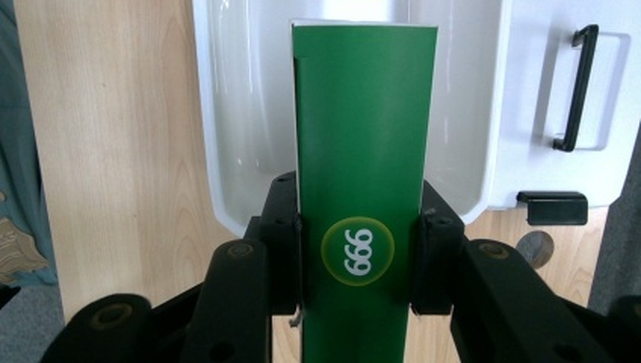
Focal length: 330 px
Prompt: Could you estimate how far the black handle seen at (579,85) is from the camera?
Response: Relative to the camera, the black handle seen at (579,85) sits at a depth of 0.272 m.

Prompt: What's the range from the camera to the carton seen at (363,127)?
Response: As far as I can tell, the carton seen at (363,127) is 0.074 m from the camera.

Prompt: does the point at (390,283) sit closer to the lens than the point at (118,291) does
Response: Yes.

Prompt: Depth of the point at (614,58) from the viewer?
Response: From where the picture was taken, the point at (614,58) is about 0.307 m away.

